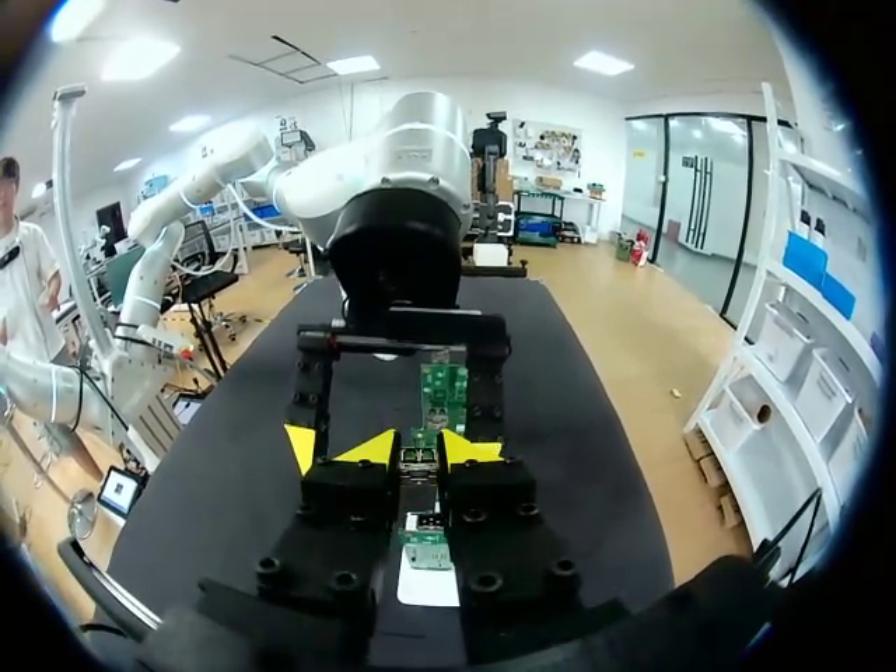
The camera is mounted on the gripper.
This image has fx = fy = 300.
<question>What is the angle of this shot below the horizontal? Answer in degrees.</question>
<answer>approx. 33°</answer>
